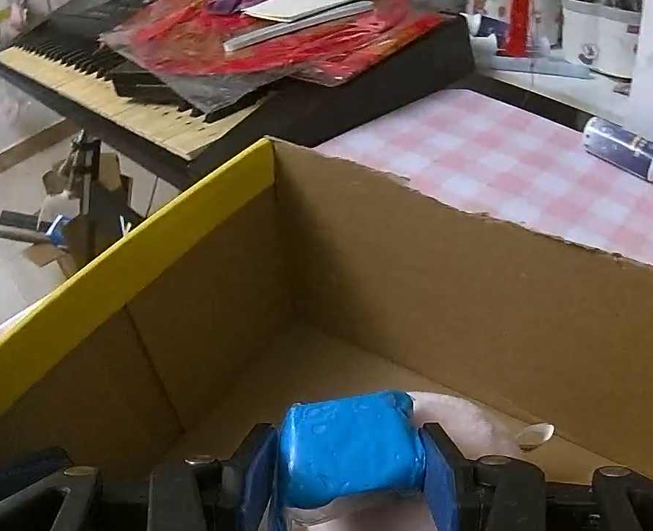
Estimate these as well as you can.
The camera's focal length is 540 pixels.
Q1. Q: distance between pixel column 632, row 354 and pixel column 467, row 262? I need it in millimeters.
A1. 76 mm

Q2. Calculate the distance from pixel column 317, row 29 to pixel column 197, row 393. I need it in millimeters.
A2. 420 mm

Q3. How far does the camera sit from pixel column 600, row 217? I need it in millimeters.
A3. 377 mm

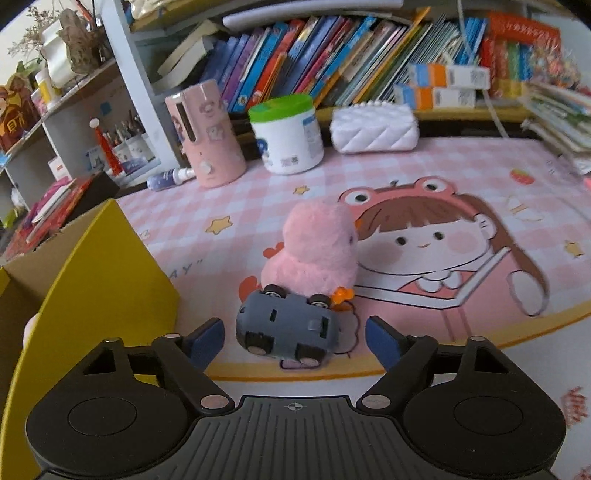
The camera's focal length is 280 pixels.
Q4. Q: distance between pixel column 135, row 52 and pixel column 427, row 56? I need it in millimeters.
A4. 519 mm

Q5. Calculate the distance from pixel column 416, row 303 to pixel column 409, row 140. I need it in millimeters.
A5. 252 mm

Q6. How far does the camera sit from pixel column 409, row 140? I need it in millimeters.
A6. 334 mm

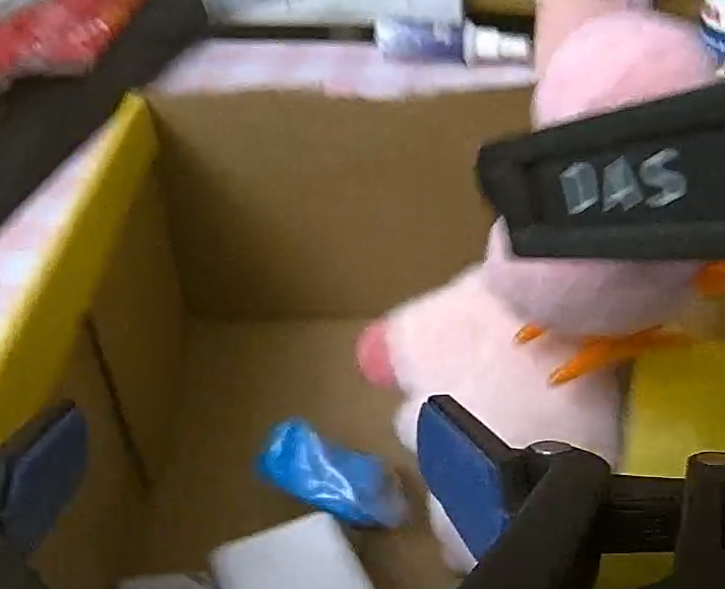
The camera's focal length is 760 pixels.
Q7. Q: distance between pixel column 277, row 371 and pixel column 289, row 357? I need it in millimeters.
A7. 9 mm

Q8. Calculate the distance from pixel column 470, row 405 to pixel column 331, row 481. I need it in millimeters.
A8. 55 mm

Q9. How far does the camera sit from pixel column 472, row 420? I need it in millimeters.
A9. 130 mm

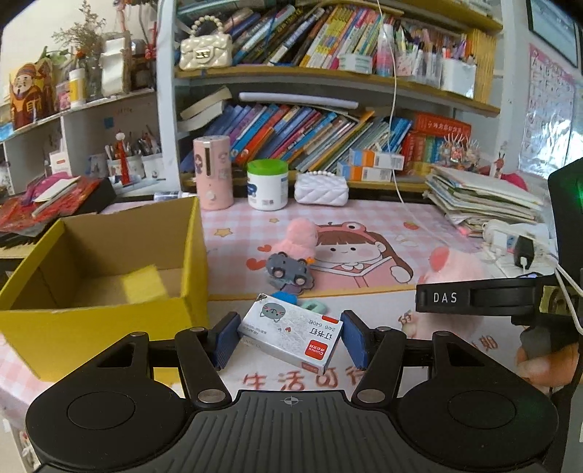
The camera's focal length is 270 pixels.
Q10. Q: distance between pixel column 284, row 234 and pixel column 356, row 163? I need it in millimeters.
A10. 313 mm

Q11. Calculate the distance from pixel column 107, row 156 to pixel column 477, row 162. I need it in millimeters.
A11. 1253 mm

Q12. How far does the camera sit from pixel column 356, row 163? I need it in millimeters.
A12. 675 mm

